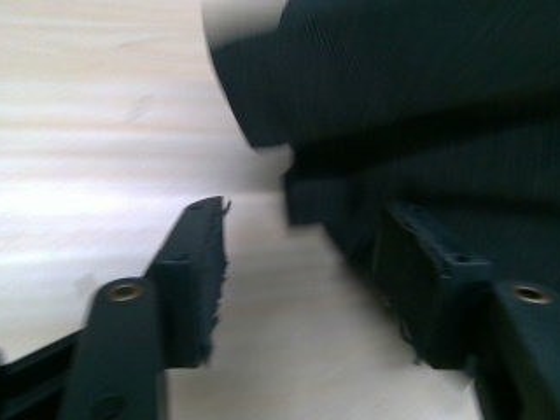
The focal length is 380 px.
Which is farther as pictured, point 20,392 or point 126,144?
point 126,144

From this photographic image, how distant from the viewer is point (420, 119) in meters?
0.115

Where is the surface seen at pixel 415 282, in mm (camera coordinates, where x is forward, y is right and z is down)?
(82, 29, 16)

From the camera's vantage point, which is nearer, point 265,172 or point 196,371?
point 196,371

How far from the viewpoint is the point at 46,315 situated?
11.8 cm

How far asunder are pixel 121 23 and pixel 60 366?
18.1cm

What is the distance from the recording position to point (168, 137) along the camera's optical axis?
163 millimetres

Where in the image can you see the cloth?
(459, 105)

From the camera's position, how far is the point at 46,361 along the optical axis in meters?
0.062

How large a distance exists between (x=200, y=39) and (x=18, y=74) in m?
0.087

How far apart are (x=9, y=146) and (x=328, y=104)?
0.397 ft

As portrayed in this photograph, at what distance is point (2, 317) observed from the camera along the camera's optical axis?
115mm

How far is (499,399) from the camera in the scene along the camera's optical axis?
0.064 m

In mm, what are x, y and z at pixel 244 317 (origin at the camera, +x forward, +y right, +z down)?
(133, -13, 38)

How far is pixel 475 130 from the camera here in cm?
11.1

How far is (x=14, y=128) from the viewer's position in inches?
5.74

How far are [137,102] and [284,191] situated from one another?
0.253 ft
